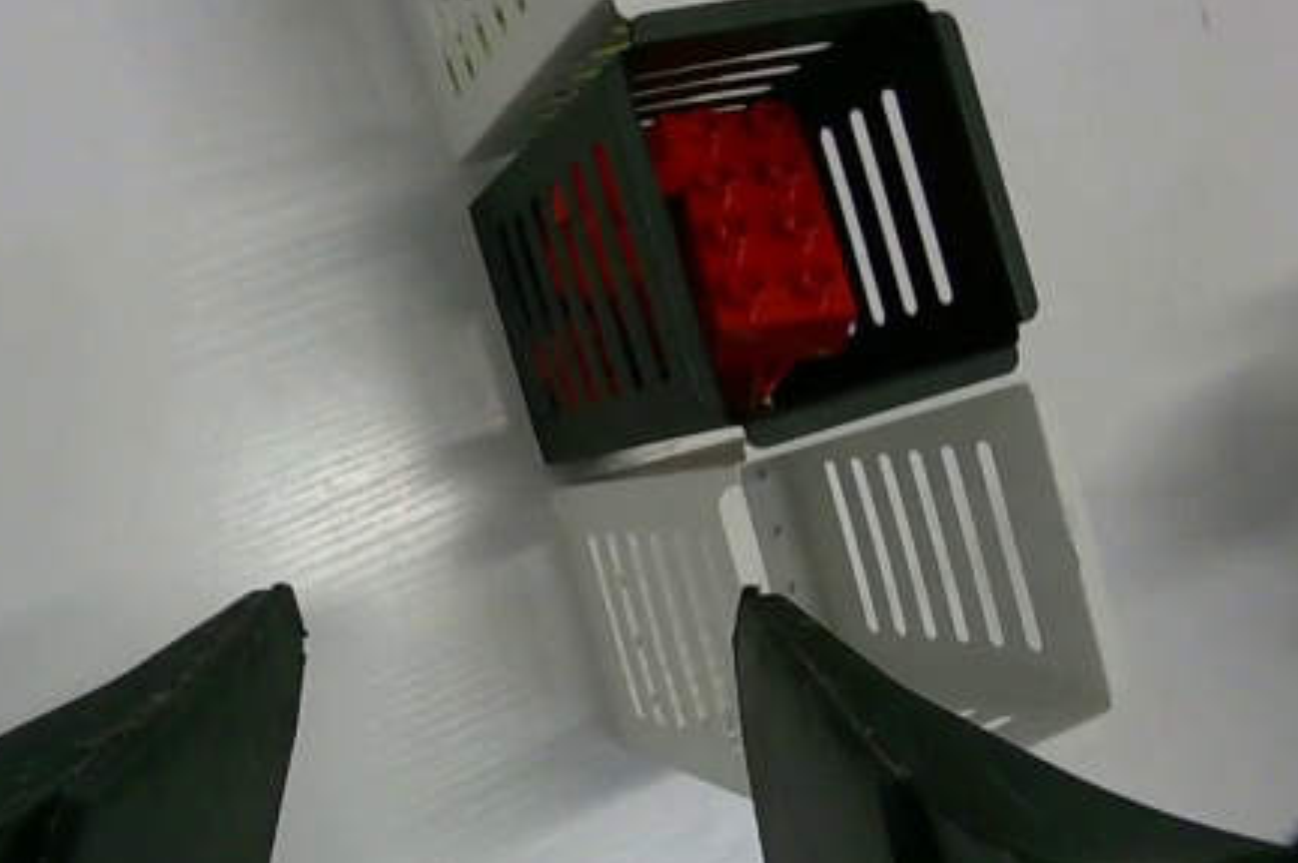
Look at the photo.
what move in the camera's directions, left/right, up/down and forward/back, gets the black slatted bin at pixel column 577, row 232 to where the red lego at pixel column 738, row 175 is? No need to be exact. Right: 4cm, up: 2cm, forward: 2cm
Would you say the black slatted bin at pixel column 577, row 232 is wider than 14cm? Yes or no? No
